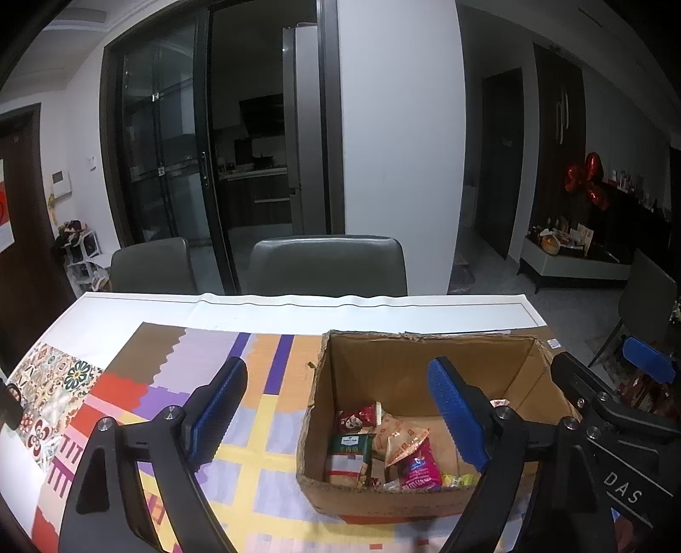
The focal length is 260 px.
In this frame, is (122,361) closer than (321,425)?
No

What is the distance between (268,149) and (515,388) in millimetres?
3616

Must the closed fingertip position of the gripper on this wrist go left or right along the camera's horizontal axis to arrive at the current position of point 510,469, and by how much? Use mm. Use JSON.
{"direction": "right", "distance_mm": 47}

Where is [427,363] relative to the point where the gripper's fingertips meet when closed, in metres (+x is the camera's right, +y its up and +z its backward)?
(0.093, -0.042, -0.122)

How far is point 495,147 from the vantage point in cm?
233.1

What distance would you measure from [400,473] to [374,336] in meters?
0.153

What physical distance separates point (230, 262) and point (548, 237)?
8.038 ft

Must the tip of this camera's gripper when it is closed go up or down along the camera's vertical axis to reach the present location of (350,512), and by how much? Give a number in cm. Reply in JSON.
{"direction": "down", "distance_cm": 17.5}

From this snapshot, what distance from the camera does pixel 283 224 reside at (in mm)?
3238

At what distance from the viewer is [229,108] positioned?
258.8 centimetres

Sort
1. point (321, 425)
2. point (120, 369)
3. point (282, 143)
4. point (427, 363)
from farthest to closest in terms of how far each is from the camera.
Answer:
1. point (282, 143)
2. point (120, 369)
3. point (427, 363)
4. point (321, 425)

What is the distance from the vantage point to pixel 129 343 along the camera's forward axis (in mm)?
443

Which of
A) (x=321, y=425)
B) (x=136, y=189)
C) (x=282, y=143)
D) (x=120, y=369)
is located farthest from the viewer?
(x=282, y=143)

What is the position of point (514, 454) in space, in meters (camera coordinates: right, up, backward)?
(0.050, -0.047, -0.050)

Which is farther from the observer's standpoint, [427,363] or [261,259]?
[261,259]

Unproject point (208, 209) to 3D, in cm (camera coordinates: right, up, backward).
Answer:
(-74.6, 45.9, -133.5)

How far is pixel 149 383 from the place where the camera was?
1.176 feet

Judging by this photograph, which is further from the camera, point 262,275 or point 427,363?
point 262,275

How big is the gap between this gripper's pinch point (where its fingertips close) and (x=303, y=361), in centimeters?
30.7

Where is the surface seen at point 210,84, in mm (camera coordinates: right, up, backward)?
(-705, 1141, -988)

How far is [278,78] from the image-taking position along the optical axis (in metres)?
2.372

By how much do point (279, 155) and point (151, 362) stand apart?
3291 mm

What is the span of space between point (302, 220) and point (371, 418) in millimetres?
1374

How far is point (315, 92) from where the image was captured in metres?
1.026

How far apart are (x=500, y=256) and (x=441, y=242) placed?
5.658 feet

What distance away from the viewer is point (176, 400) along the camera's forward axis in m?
0.336

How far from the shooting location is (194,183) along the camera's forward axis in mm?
1288
